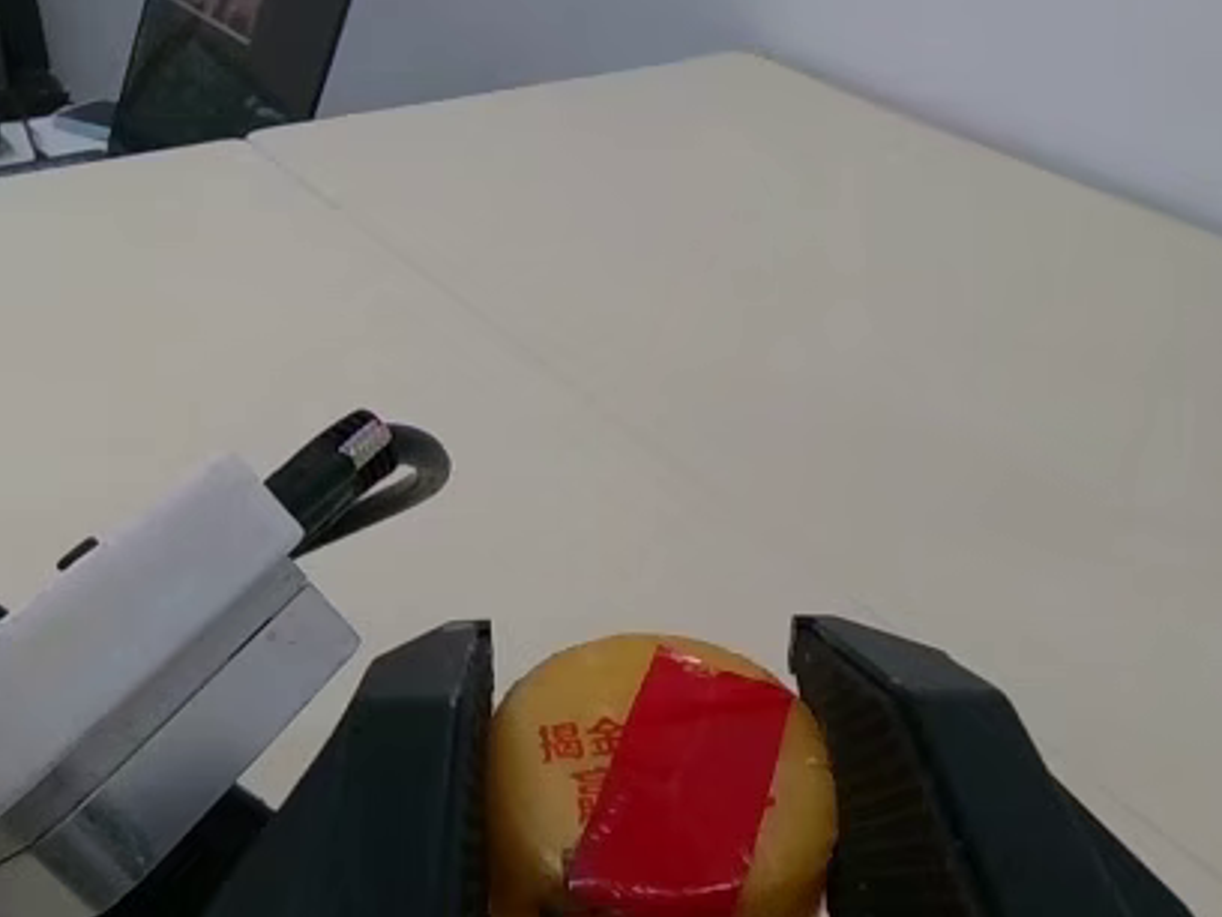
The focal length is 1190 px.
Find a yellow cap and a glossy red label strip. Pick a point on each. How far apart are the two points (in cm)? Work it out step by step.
Yellow cap: at (561, 717), depth ≈ 8.6 cm
Glossy red label strip: at (654, 876), depth ≈ 7.6 cm
Difference across the image ≈ 1.0 cm
Depth difference = 8.6 − 7.6 = 1.0 cm
Distance = √(difference across the image² + depth difference²) = √(1.0² + 1.0²) = 1.4 cm
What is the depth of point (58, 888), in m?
0.12
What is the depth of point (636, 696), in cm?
8.7
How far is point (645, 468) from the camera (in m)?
0.43
